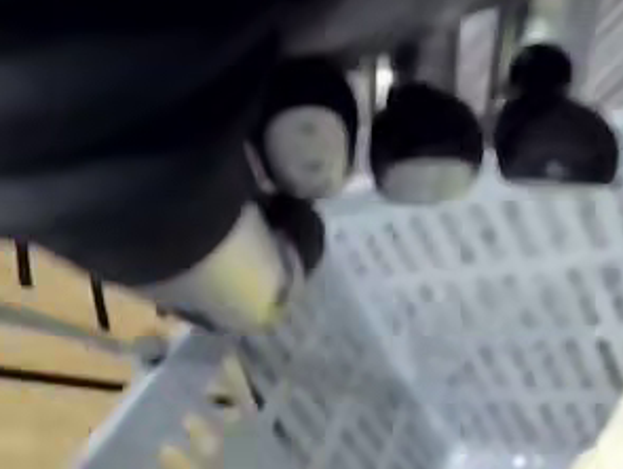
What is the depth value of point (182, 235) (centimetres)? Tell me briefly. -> The distance between the lens and point (182, 235) is 8.1 centimetres.
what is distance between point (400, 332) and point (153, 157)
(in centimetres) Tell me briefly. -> Taking depth into account, point (400, 332) and point (153, 157) are 28.8 centimetres apart.
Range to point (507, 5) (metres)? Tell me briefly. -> From the viewpoint of this photo, point (507, 5) is 0.119 metres away.
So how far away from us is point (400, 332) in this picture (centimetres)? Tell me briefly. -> Relative to the camera, point (400, 332) sits at a depth of 34.2 centimetres.
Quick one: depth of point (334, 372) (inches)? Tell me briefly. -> From where the picture was taken, point (334, 372) is about 12.6 inches away.
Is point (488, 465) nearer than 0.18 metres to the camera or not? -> Nope
